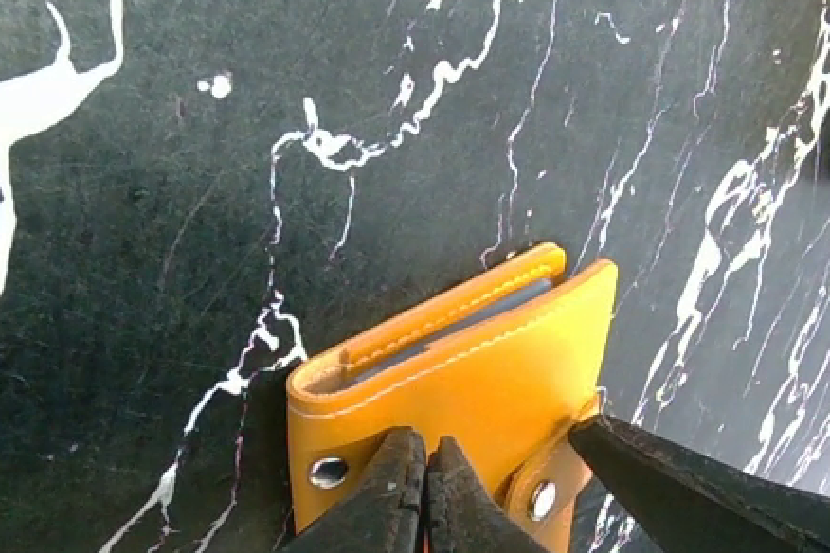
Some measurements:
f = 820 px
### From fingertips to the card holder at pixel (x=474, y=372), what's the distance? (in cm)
~1.7 centimetres

